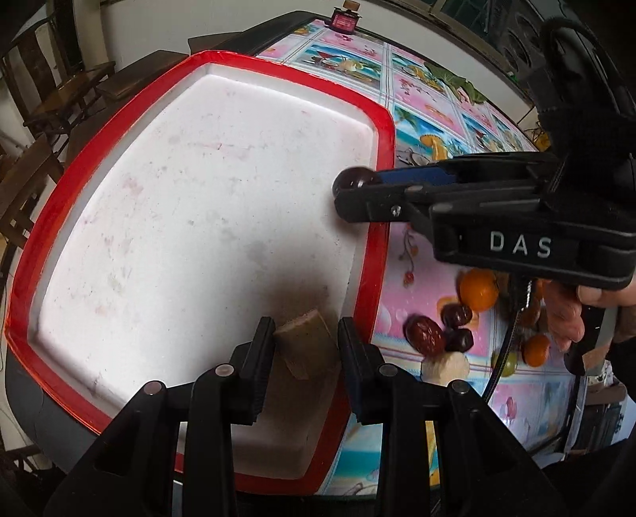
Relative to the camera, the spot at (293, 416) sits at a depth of 0.116 metres.
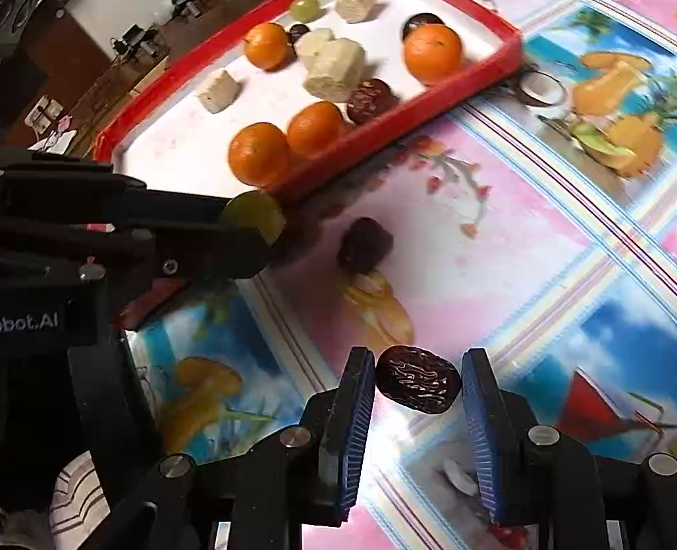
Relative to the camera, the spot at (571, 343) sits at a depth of 0.145 metres.
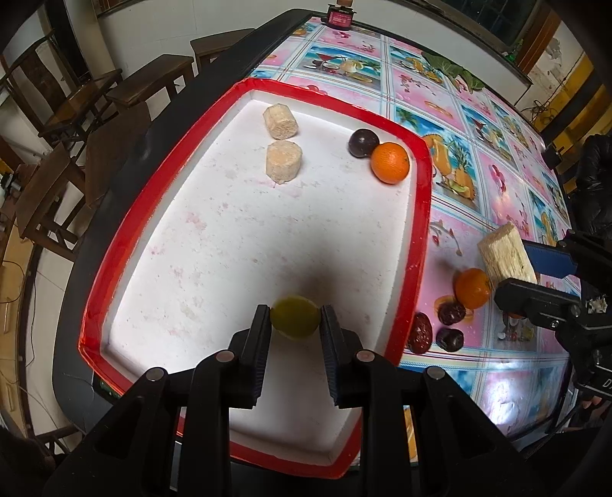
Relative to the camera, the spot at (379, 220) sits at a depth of 0.187 metres.
